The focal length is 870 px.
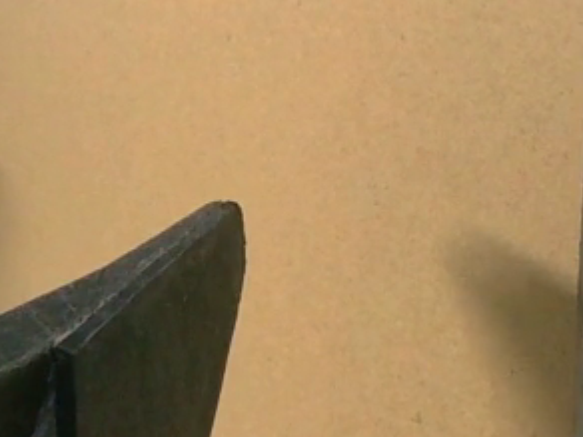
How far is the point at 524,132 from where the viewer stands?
0.516ft

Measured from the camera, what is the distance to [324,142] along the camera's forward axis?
20.4cm

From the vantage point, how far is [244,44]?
0.743 feet

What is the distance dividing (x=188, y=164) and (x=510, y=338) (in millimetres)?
118

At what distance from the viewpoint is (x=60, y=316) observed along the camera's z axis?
0.338ft

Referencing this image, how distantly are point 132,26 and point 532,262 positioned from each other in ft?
0.533

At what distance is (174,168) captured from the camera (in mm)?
257

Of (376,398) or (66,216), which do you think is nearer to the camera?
(376,398)

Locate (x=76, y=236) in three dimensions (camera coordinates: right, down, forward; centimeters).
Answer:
(-7.0, 0.5, 30.9)

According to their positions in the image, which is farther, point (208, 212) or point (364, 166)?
point (364, 166)

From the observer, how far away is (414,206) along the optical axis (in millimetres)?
182

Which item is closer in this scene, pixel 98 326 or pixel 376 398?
pixel 98 326

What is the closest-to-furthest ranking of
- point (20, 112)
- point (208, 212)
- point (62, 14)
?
point (208, 212), point (62, 14), point (20, 112)

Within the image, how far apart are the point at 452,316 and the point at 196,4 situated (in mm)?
120

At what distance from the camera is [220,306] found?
14.4 cm

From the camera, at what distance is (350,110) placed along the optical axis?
19.6 centimetres

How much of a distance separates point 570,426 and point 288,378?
83mm

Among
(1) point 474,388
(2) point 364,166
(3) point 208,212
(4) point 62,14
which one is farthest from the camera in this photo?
(4) point 62,14

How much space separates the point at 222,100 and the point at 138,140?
47 millimetres

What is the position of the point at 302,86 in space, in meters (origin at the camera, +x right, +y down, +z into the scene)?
(0.003, -0.032, 0.209)

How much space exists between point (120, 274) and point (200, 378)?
25 millimetres

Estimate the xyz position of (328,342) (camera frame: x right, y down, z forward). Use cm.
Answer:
(0.9, 2.8, 20.6)

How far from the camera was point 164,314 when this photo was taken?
117mm
